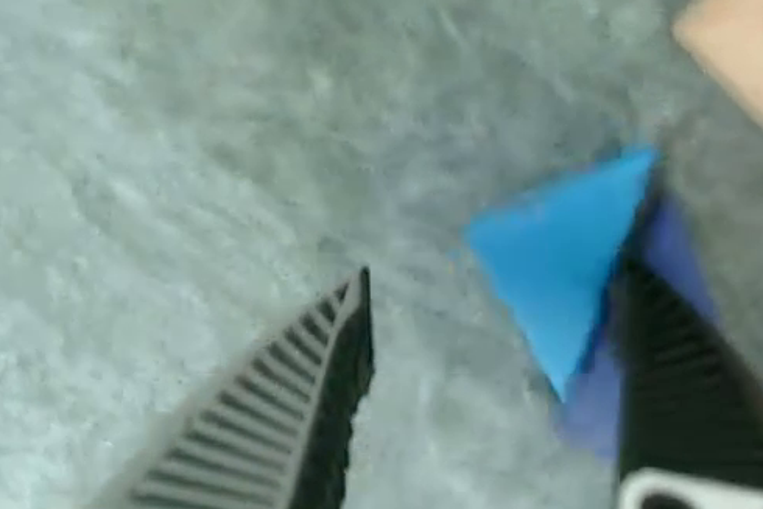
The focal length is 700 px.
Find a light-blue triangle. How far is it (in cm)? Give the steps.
Pixel: (547, 249)
Endpoints: (471, 225), (610, 275)
Size in pixels = sqrt((610 - 471)**2 + (275 - 225)**2) = 148 px
Actual size ~ 2.5 cm
Depth = focal length * actual size / size in pixels = 700 * 2.5 / 148 = 11.8 cm
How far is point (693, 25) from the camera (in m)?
0.111
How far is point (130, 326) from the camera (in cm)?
14.4
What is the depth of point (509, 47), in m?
0.123
